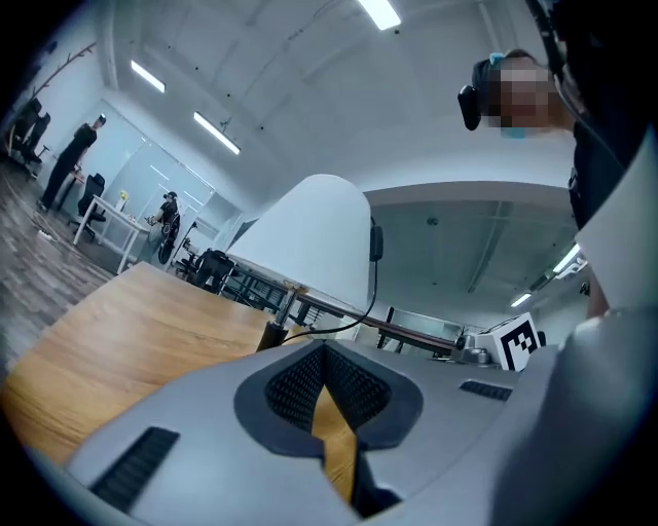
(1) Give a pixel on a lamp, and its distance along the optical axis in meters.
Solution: column 309, row 241, 0.14 m
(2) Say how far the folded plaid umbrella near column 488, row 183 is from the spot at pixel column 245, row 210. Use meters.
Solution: not found
